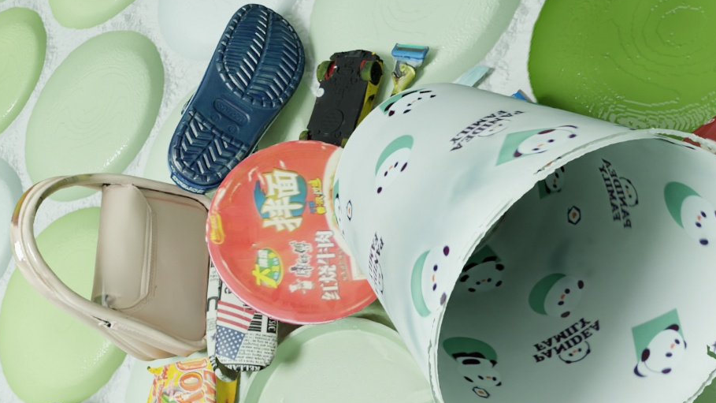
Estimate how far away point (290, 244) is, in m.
0.68
